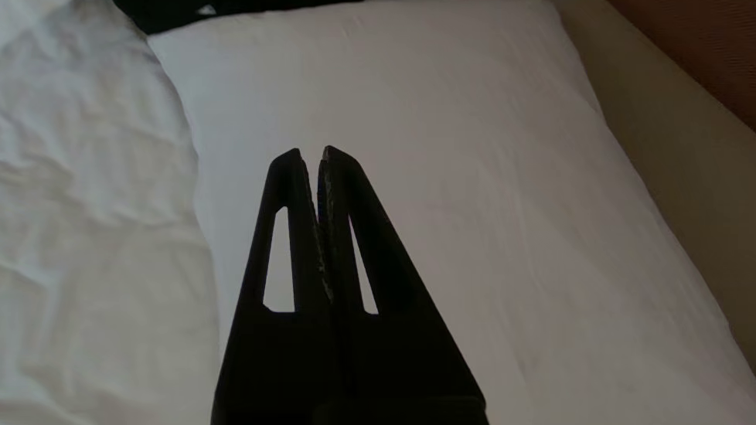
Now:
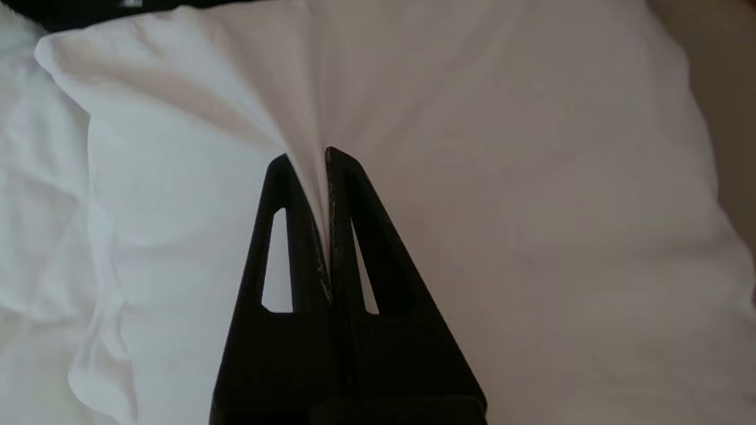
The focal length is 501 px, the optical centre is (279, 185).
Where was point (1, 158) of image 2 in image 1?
[114, 118]
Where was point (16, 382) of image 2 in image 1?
[136, 264]
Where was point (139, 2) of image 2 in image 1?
[212, 11]
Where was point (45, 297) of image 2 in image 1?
[154, 210]
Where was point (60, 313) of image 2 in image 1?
[165, 220]
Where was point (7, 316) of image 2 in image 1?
[126, 222]
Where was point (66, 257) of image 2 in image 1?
[167, 184]
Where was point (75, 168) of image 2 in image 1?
[170, 125]
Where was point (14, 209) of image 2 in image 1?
[126, 152]
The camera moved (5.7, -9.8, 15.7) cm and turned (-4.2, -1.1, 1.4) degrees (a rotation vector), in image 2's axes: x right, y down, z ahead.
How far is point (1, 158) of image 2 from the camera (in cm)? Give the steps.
In image 1: (114, 118)
Lens distortion: small
Corrected for the turn = (114, 118) rotated by (4.2, 1.1, -1.4) degrees = (121, 85)
Disparity in x = 121 − 1 = 120 px
Pixels from centre = 121 − 279 = -158 px
Depth = (focal length × move right − pixels from centre × move ahead) ÷ disparity = (501 × 5.7 − (-158) × 15.7) ÷ 120 = (2855.7 − (-2480.6)) ÷ 120 = 5336.3 ÷ 120 = 44.5 cm
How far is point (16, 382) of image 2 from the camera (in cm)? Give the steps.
In image 1: (136, 264)
Lens distortion: small
Corrected for the turn = (136, 264) rotated by (4.2, 1.1, -1.4) degrees = (149, 230)
Disparity in y = 230 − 382 = -152 px
Pixels from centre = 230 − 185 = 45 px
Depth = (focal length × move down − pixels from centre × move ahead) ÷ disparity = (501 × (-9.8) − 45 × 15.7) ÷ (-152) = (-4909.8 − 706.5) ÷ (-152) = -5616.3 ÷ (-152) = 36.9 cm
